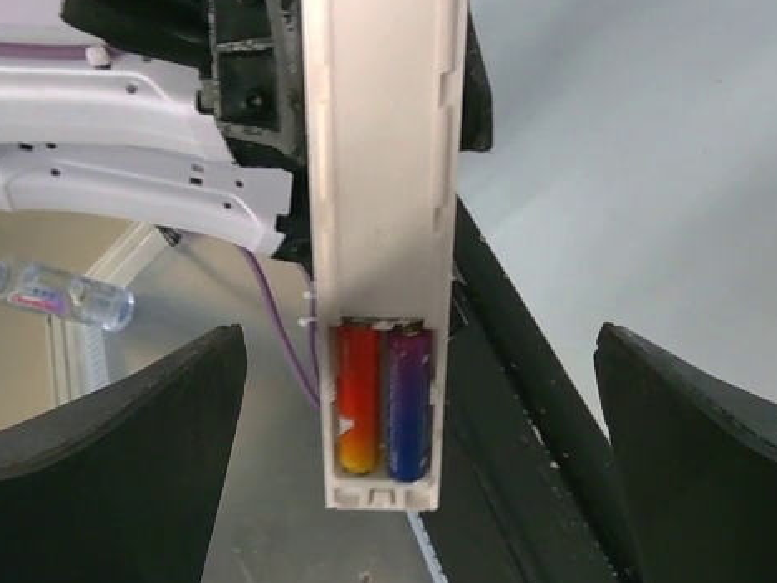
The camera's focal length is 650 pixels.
Estimate the straight-line distance from the gripper tips to the blue battery at (407, 344). In cm, please. Just the number.
0.6

